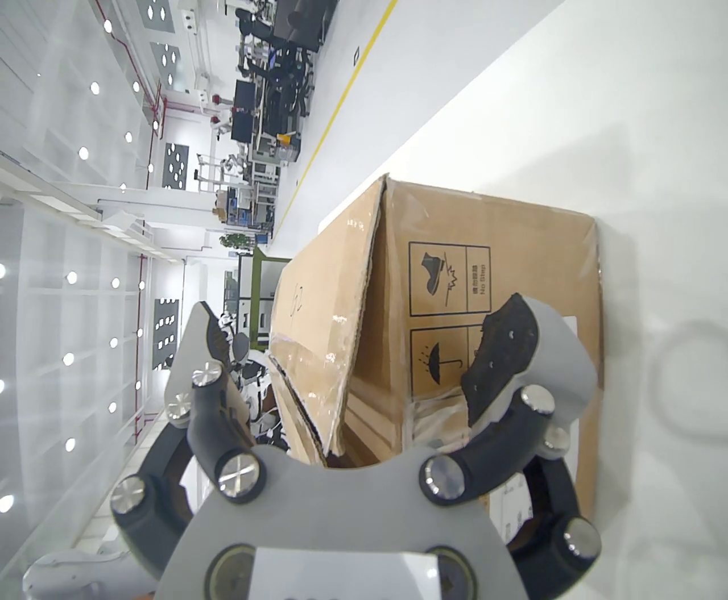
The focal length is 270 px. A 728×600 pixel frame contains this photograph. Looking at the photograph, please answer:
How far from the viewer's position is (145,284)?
19.925ft

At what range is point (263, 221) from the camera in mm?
5612

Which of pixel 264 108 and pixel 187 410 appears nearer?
pixel 187 410

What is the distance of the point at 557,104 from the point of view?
0.612ft

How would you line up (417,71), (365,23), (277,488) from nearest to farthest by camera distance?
(277,488) → (417,71) → (365,23)

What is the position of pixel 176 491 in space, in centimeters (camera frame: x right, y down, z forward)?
(-4.7, 5.2, 6.8)

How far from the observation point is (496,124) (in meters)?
0.239

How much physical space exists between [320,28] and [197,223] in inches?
161.14

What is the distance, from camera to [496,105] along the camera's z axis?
238 mm

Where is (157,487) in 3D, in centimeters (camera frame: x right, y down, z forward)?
(-4.8, 4.8, 6.3)

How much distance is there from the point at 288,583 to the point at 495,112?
1.068 feet

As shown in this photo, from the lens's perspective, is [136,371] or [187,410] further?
[136,371]

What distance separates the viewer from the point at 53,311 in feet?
13.248

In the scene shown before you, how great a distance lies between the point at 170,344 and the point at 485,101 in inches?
284.76

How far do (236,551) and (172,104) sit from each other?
7.807m

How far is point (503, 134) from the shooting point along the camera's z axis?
0.763 ft

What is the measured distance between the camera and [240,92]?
12.080ft

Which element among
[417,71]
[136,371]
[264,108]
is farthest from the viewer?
[136,371]

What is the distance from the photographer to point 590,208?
6.73 inches

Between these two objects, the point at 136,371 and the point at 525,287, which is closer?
the point at 525,287

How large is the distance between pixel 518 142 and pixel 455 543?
0.271 meters

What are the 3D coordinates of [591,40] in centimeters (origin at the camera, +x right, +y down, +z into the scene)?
(16.2, -17.2, 15.9)

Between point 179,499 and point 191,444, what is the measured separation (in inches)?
0.61
